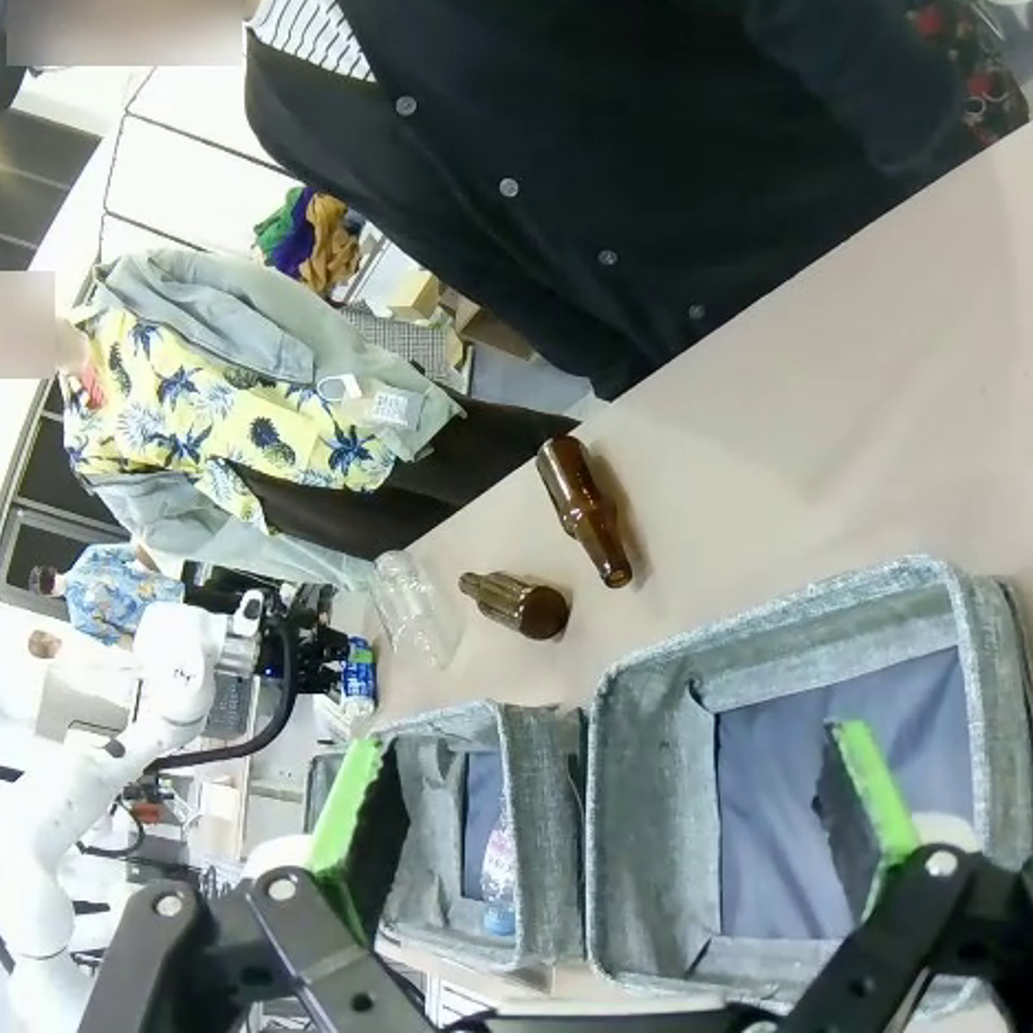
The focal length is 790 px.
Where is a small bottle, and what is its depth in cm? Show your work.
Pixel: (586, 514)
Edges: (562, 525), (612, 500)
Span in pixels = sqrt((612 - 562)^2 + (525 - 500)^2) = 56 px
Actual span ≈ 5.0 cm
Depth = focal length * actual span / span in pixels = 790 * 5.0 / 56 = 70.5 cm
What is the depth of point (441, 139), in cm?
54.3
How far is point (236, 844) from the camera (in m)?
2.13
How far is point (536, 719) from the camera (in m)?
0.61
